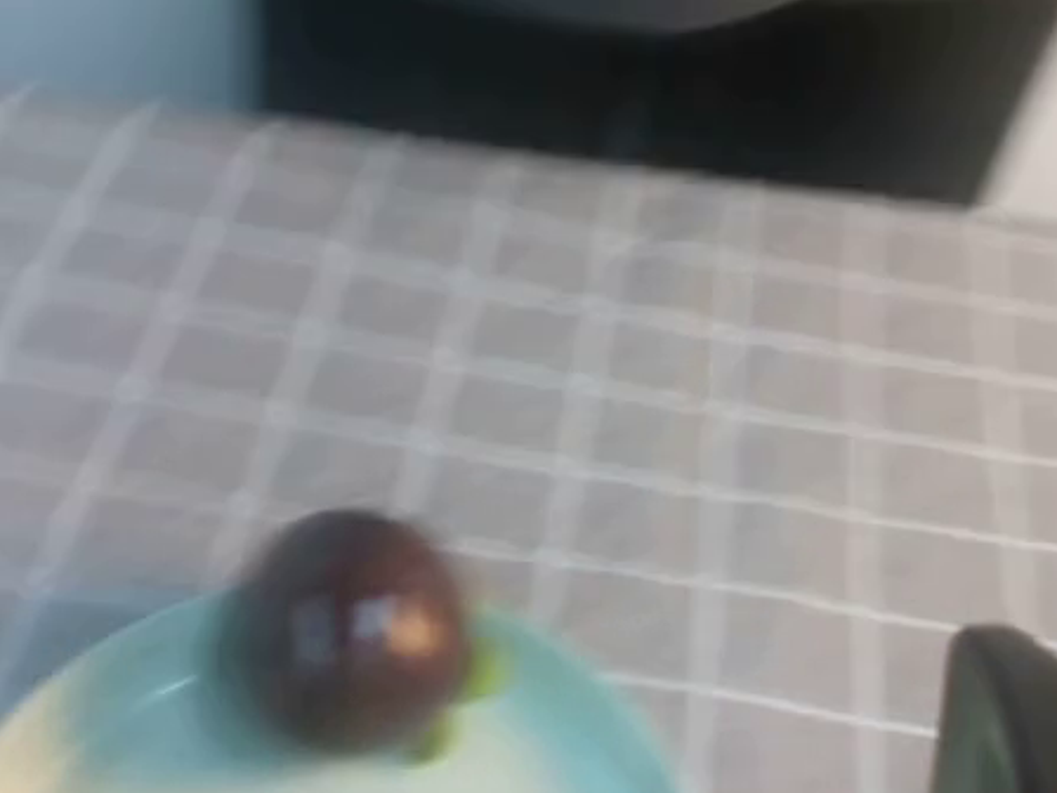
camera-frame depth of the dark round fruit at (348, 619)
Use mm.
around 346 mm
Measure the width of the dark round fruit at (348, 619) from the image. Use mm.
around 59 mm
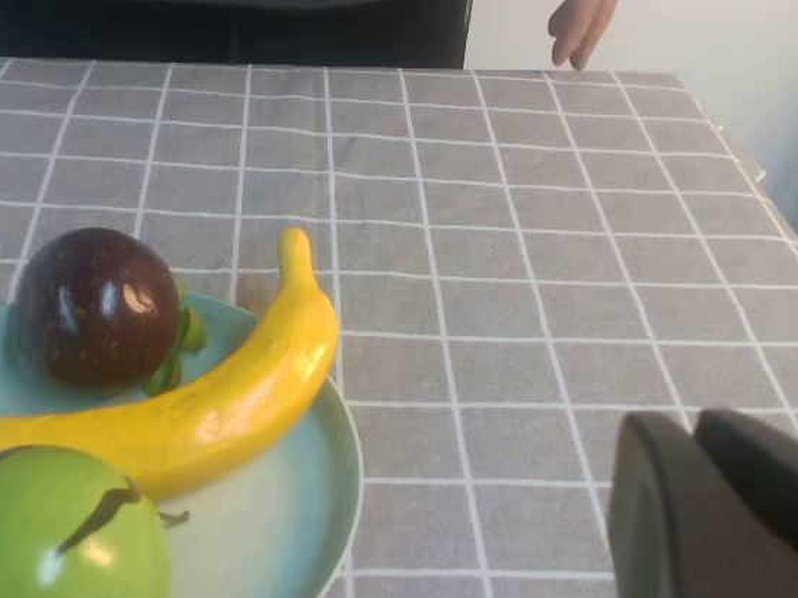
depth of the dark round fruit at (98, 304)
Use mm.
around 323 mm
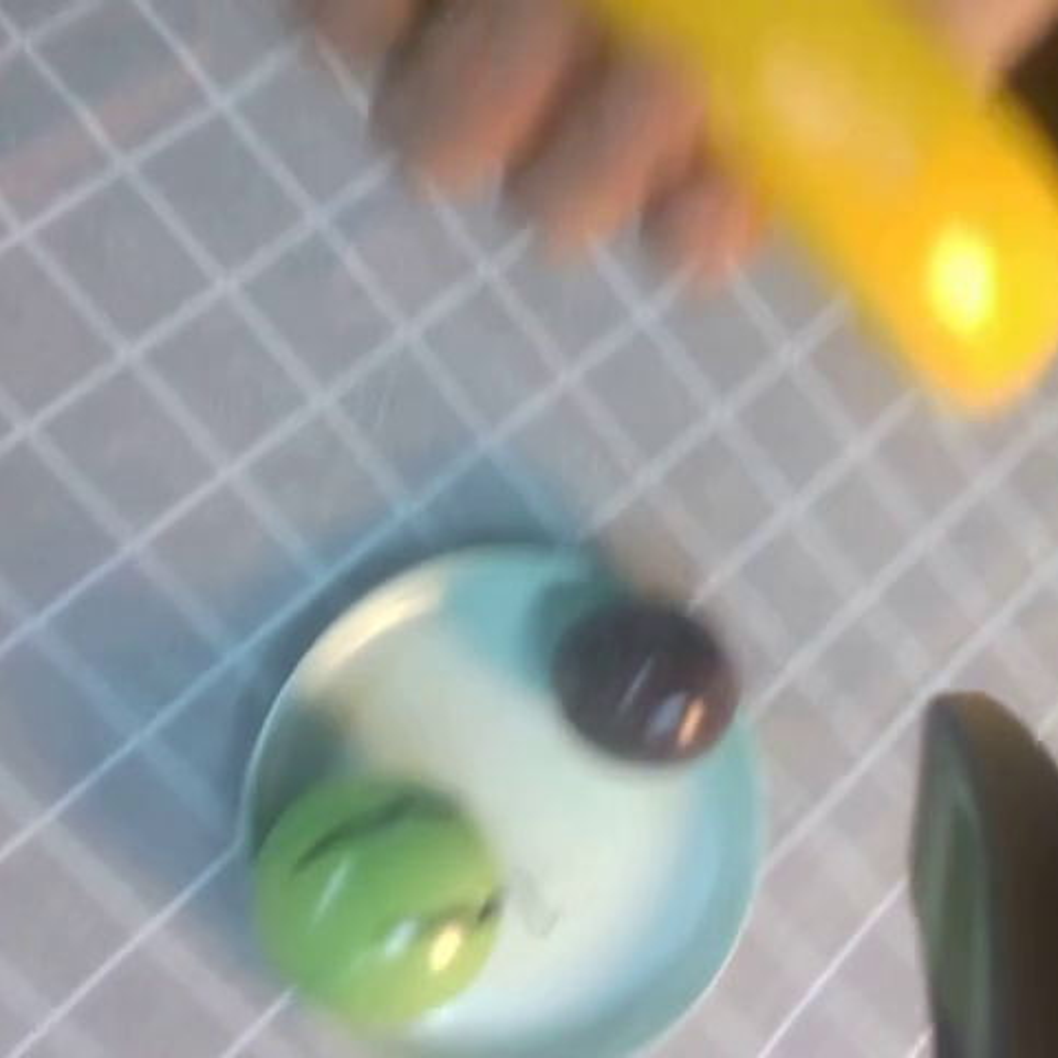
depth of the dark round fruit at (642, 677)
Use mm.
around 431 mm
